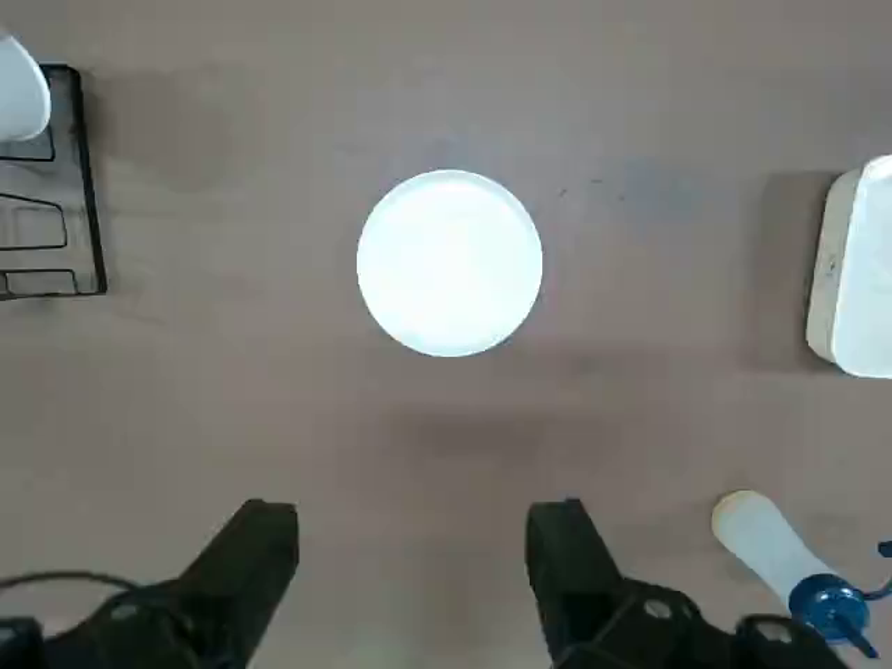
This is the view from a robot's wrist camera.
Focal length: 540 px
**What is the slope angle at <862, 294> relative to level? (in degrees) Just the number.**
1

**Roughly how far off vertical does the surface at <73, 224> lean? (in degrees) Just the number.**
87

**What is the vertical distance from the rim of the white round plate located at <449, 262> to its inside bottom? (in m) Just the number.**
0.019

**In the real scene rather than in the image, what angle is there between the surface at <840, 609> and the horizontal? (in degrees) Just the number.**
3

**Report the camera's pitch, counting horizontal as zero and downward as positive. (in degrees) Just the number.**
80

